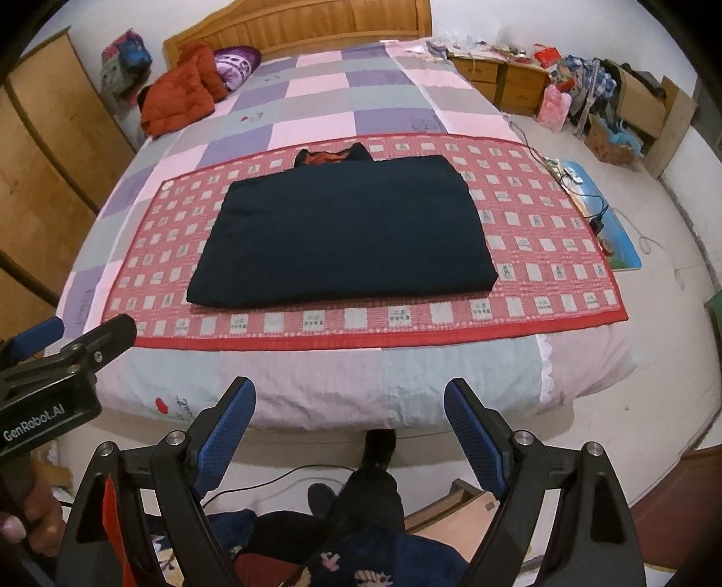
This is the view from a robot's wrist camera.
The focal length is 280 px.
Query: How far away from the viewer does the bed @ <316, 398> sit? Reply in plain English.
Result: In this image, the depth of the bed @ <316, 398> is roughly 45.9 cm.
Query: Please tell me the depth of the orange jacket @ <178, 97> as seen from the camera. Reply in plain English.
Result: From the lens, the orange jacket @ <178, 97> is about 101.8 cm away.
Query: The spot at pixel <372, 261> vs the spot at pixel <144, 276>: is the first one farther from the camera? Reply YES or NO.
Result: NO
